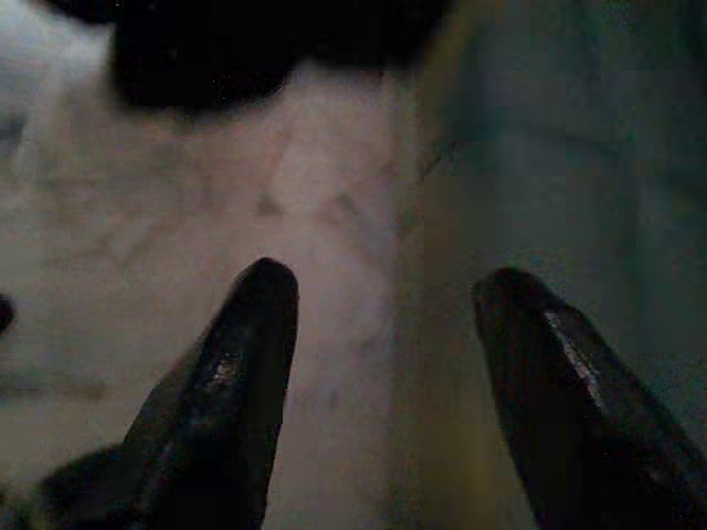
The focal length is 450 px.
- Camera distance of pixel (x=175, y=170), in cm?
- 80.8 cm
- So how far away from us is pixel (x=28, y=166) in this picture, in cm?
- 76.2 cm
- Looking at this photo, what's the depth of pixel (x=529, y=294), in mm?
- 79 mm
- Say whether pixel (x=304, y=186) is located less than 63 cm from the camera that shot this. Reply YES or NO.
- NO
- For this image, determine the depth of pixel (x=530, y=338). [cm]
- 7.4 cm
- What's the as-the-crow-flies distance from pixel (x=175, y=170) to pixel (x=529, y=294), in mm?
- 827 mm
